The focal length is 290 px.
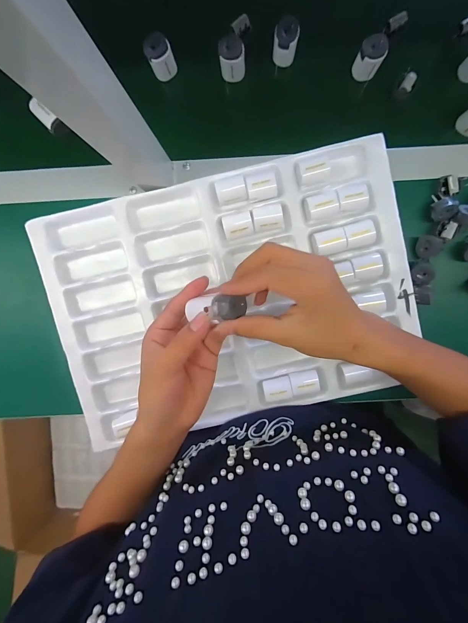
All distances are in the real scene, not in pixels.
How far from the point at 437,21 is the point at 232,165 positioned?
1.033ft

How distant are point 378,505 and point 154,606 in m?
0.17

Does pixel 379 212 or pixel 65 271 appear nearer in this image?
pixel 379 212

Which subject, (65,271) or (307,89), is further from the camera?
(307,89)

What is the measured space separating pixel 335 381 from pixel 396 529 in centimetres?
18.9

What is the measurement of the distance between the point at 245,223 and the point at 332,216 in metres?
0.11

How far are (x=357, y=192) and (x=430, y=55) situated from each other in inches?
8.84

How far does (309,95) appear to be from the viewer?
44.3 centimetres

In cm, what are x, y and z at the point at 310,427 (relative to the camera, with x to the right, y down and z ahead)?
(9.3, 13.8, 34.6)

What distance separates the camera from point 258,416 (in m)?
0.37

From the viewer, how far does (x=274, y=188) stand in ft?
1.14

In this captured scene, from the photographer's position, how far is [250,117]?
18.75 inches

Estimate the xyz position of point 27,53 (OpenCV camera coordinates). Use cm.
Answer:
(-10.2, -12.9, 14.5)

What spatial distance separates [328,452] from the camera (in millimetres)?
288

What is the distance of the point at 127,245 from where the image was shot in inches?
14.72

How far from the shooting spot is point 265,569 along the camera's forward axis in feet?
0.64

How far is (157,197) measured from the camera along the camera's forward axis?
1.223ft

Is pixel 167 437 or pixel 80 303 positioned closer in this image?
pixel 167 437

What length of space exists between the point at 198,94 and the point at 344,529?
582mm

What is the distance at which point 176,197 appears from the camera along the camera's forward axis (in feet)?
1.23

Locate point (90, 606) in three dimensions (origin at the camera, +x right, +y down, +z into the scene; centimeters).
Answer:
(-10.9, 22.6, 23.3)

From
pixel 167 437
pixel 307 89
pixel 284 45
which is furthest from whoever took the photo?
pixel 307 89

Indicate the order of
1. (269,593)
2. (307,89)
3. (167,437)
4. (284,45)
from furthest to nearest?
(307,89), (284,45), (167,437), (269,593)
